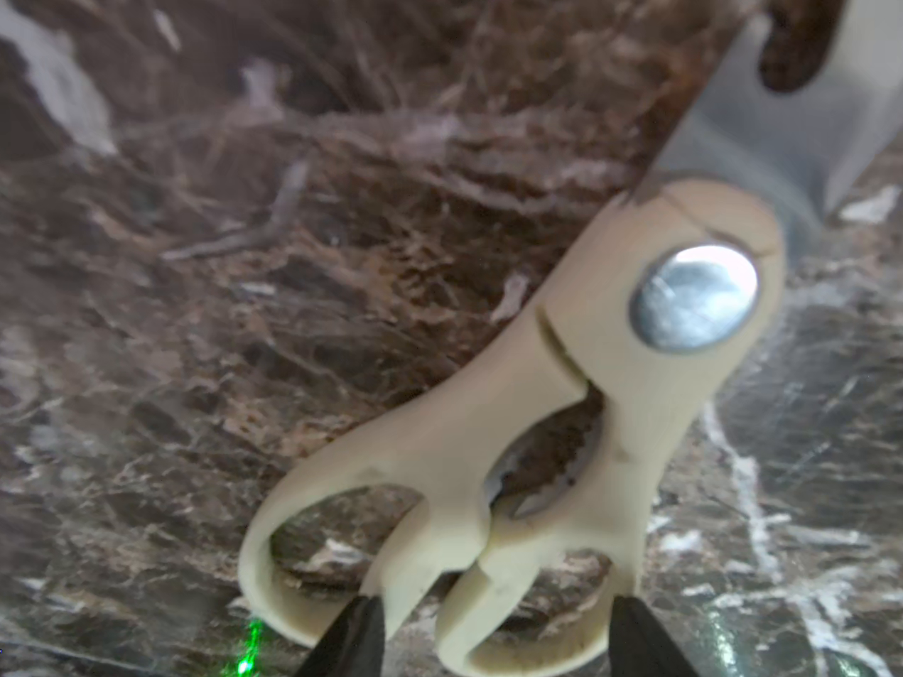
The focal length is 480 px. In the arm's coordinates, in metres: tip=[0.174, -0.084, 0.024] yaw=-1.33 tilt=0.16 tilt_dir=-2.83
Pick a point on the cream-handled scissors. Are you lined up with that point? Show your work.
Cream-handled scissors: at (650, 310)
Where the gripper would land: (496, 605)
Offset right in the image ≈ 0.019 m
Offset up in the image ≈ 0.066 m
Image right, in the arm's axes = (cos(yaw), sin(yaw)) = (cos(-1.33), sin(-1.33)) = (0.238, -0.971)
Image up, in the arm's axes = (-sin(yaw), cos(yaw)) = (0.971, 0.238)
Move = offset right × image right + offset up × image up = 0.019 × (0.238, -0.971) + 0.066 × (0.971, 0.238) = (0.069, -0.003) m
Goal = tip + move = (0.174, -0.084) + (0.069, -0.003) = (0.243, -0.087) m
Distance to move = √(0.069² + (-0.003)²) = 0.069 m
Lined up (within 0.02 m)? 0.069 ≥ 0.02, so no
